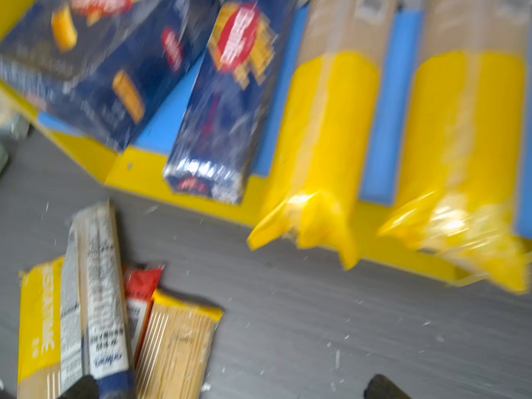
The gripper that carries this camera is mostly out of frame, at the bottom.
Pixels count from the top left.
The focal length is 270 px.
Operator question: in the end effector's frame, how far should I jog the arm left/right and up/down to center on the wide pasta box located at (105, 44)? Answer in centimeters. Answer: left 10.3; up 11.3
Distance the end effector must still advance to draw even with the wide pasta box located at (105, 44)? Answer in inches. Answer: 8.1
